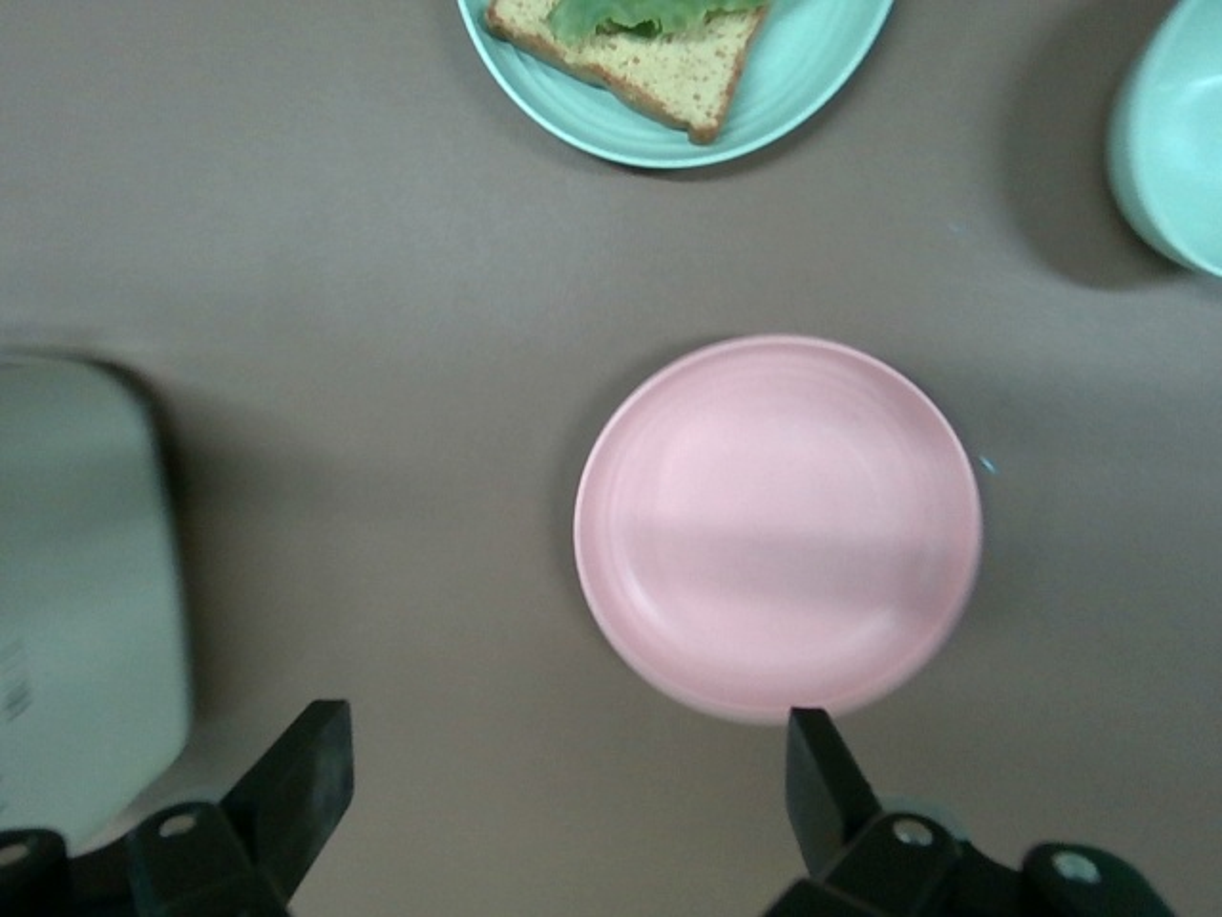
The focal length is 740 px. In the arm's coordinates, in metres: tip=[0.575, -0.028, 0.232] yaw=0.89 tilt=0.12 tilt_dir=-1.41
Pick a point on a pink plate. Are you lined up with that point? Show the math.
Pink plate: at (778, 520)
Going straight down, the gripper lands at: (633, 506)
Gap right in the picture ≈ 0.075 m
Gap up in the picture ≈ -0.009 m
Picture right, in the arm's axes = (cos(yaw), sin(yaw)) = (cos(0.89), sin(0.89)) = (0.629, 0.777)
Picture up, in the arm's axes = (-sin(yaw), cos(yaw)) = (-0.777, 0.629)
Move = gap right × picture right + gap up × picture up = 0.075 × (0.629, 0.777) + (-0.009) × (-0.777, 0.629) = (0.054, 0.053) m
Target = tip + move = (0.575, -0.028) + (0.054, 0.053) = (0.629, 0.025) m
Length of the move = √(0.054² + 0.053²) = 0.076 m
Lined up (within 0.02 m)? 0.076 ≥ 0.02, so no
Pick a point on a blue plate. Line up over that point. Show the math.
Blue plate: at (812, 42)
Going straight down, the gripper lands at: (633, 506)
Gap right in the picture ≈ 0.086 m
Gap up in the picture ≈ 0.219 m
Picture right, in the arm's axes = (cos(yaw), sin(yaw)) = (cos(0.89), sin(0.89)) = (0.629, 0.777)
Picture up, in the arm's axes = (-sin(yaw), cos(yaw)) = (-0.777, 0.629)
Move = gap right × picture right + gap up × picture up = 0.086 × (0.629, 0.777) + 0.219 × (-0.777, 0.629) = (-0.116, 0.205) m
Target = tip + move = (0.575, -0.028) + (-0.116, 0.205) = (0.459, 0.177) m
Length of the move = √((-0.116)² + 0.205²) = 0.236 m
Lined up already (within 0.02 m)? 0.236 ≥ 0.02, so no
